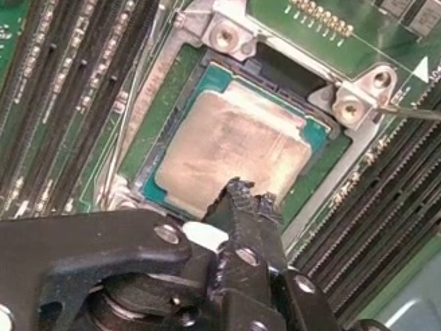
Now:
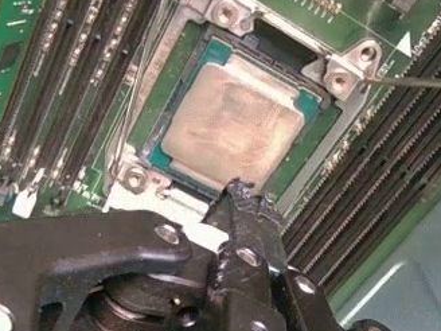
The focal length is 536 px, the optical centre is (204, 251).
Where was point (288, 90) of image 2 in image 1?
[293, 119]
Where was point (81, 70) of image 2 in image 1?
[66, 97]
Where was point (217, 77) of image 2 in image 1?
[215, 105]
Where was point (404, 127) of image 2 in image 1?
[419, 158]
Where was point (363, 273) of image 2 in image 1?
[373, 310]
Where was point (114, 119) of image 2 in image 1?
[104, 149]
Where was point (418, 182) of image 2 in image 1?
[434, 216]
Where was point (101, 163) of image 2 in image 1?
[90, 195]
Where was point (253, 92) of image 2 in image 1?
[255, 121]
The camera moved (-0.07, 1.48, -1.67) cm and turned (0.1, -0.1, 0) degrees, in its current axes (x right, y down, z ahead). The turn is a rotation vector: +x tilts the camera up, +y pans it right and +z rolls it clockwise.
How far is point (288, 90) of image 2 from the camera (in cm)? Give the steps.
Same point in image 1: (293, 119)
Lens distortion: small
Without the rotation = (293, 119) rotated by (-0.1, 0.1, 0) degrees = (294, 120)
Parallax in y = 120 - 90 = 30 px
Pixels from centre = 120 - 251 = -131 px
Depth = (focal length * move down - pixels from centre * move ahead) / parallax = (536 * 1.48 - (-131) * (-1.67)) / 30 = (793.28 - 218.77) / 30 = 574.51 / 30 = 19.2 cm
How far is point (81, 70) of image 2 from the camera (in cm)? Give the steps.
Same point in image 1: (66, 97)
Lens distortion: small
Without the rotation = (66, 97) rotated by (-0.1, 0.1, 0) degrees = (67, 98)
Parallax in y = 98 - 70 = 28 px
Pixels from centre = 98 - 251 = -153 px
Depth = (focal length * move down - pixels from centre * move ahead) / parallax = (536 * 1.48 - (-153) * (-1.67)) / 28 = (793.28 - 255.51) / 28 = 537.77 / 28 = 19.2 cm
